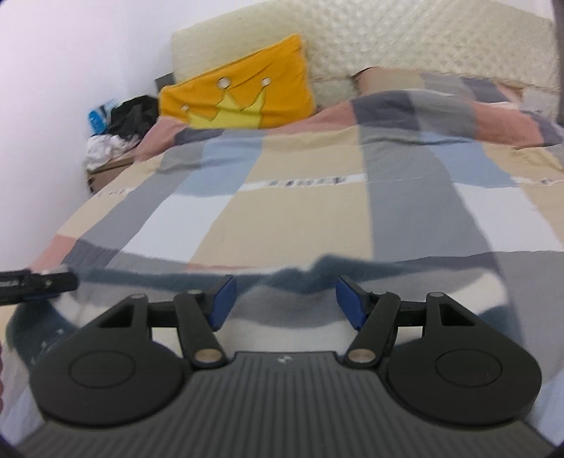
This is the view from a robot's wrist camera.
- nearest to cam (the point at (251, 150)|the point at (465, 261)): The point at (465, 261).
- nearer to lens (the point at (473, 257) / the point at (285, 126)): The point at (473, 257).
- depth to the point at (488, 86): 67 centimetres.
- the point at (378, 59) / the point at (285, 126) distance: 48 centimetres.
- viewer distance to the point at (378, 59): 81 centimetres.
- depth of the point at (279, 13): 80 centimetres.
- the point at (488, 86) → the point at (473, 257) length: 87 centimetres.
